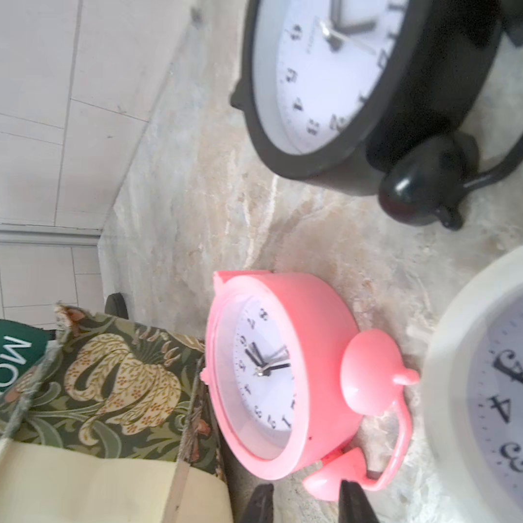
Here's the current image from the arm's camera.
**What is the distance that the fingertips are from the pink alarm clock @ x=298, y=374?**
0.053 m

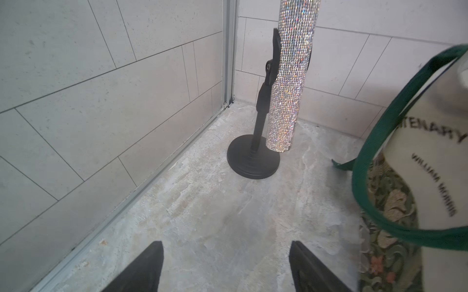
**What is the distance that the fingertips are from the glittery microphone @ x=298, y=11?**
0.198 m

